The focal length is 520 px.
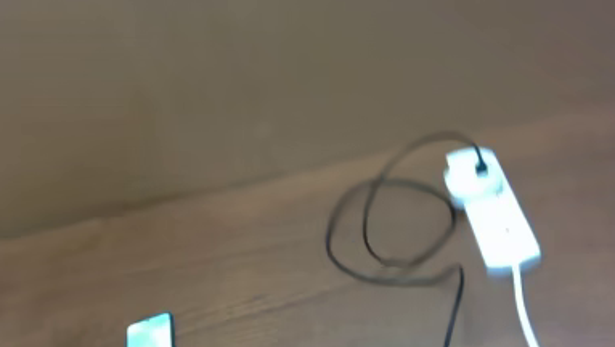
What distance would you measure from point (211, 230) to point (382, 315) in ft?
1.103

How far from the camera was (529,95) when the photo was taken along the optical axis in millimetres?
862

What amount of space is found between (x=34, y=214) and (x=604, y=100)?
103.8 cm

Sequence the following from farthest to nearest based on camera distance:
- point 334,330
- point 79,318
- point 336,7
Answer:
point 79,318 > point 336,7 > point 334,330

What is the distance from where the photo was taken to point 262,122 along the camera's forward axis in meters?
0.867

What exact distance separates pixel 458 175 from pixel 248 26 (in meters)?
0.359

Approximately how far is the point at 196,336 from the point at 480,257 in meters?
0.398

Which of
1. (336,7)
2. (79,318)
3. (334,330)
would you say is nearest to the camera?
(334,330)

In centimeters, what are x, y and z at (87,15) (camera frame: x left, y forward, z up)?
(32.0, 72.6, 23.2)

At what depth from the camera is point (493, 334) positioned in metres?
0.629

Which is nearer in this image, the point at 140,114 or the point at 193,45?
the point at 193,45

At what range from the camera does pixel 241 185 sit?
3.092 feet

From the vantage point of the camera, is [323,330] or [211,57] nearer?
[323,330]

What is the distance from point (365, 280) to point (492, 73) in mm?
367

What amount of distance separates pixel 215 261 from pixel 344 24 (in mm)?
405

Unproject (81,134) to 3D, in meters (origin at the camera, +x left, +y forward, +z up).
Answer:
(0.399, 0.873, 0.071)

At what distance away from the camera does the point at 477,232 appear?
2.330 feet

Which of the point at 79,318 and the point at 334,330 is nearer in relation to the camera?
the point at 334,330

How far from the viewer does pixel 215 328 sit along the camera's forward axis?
72.7cm

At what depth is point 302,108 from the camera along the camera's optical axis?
852 mm

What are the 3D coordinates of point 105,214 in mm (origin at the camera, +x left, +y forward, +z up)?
(406, 995, -82)

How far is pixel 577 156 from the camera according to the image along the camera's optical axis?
2.584ft

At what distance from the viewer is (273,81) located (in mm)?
815
